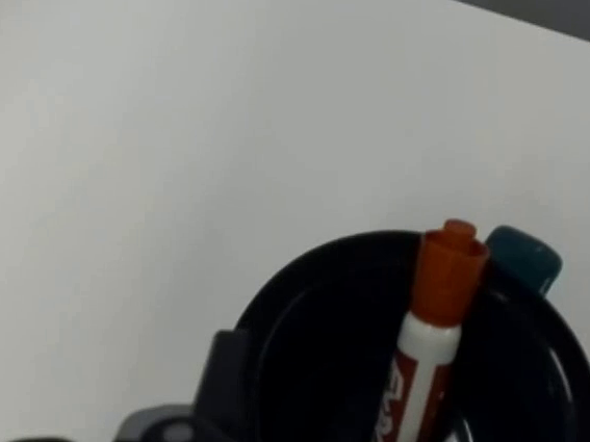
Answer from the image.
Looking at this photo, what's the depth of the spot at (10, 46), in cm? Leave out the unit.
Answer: 35.3
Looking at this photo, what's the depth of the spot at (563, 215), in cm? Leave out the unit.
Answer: 33.1
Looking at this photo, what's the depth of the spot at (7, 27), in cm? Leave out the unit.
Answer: 35.8
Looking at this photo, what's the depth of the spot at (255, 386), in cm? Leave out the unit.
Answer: 19.1
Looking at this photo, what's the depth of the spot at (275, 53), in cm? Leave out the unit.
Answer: 36.2
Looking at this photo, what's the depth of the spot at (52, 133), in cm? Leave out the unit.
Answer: 33.3
